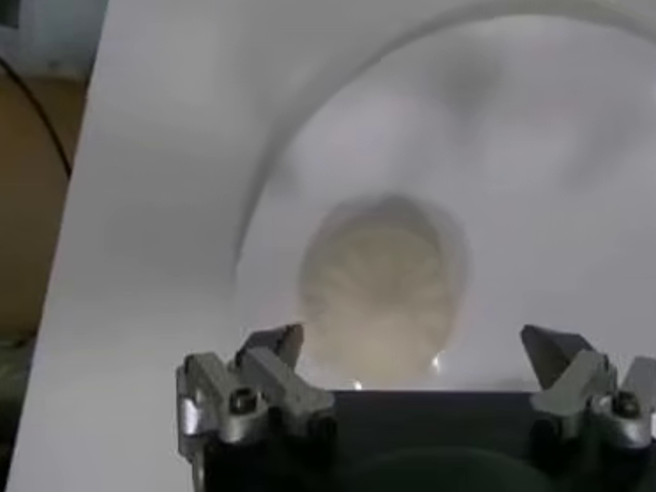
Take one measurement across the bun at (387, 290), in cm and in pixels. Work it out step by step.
True span ≈ 9.1 cm
Opposite edges: (298, 290), (462, 290)
Span in the image = 462 − 298 = 164 px
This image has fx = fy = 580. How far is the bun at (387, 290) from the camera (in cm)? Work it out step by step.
Depth = focal length × true span ÷ span in the image = 580 × 9.1 ÷ 164 = 32.2 cm
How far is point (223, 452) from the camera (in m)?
0.142
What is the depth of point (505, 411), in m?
0.158
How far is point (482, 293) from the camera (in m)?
0.324
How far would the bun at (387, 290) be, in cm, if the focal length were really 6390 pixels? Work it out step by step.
Depth = focal length × true span ÷ span in the image = 6390 × 9.1 ÷ 164 = 354.6 cm
